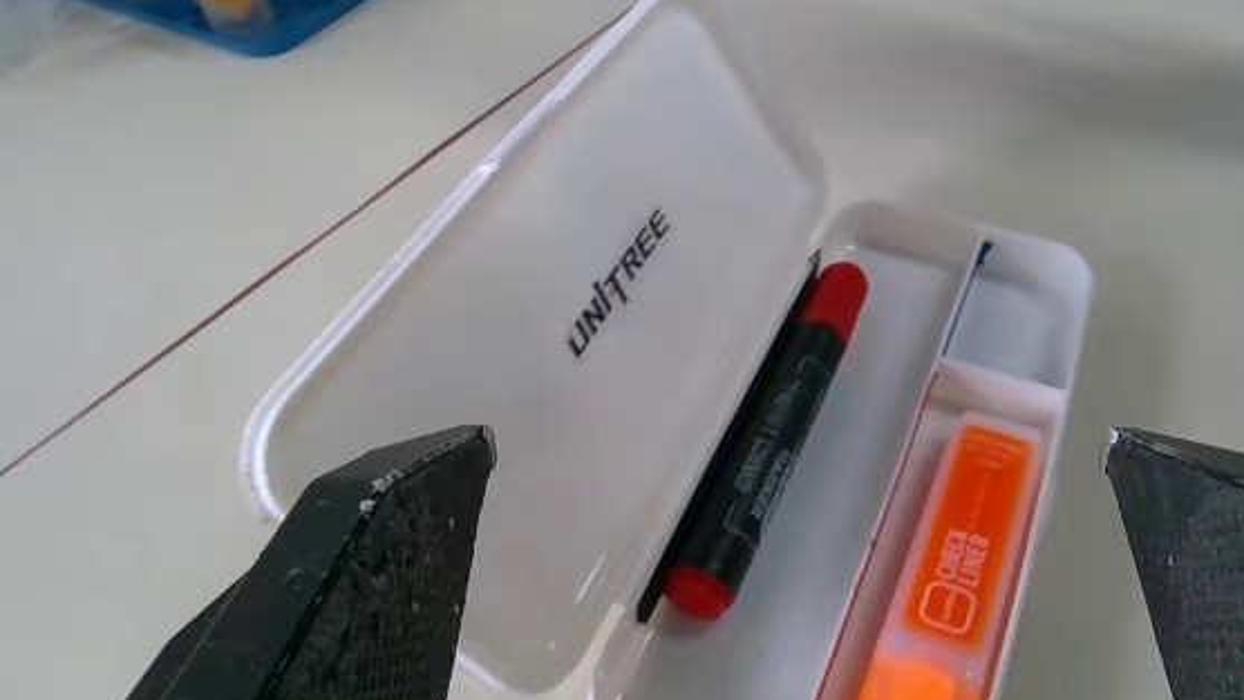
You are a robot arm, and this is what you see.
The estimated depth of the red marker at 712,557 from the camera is 21 cm.
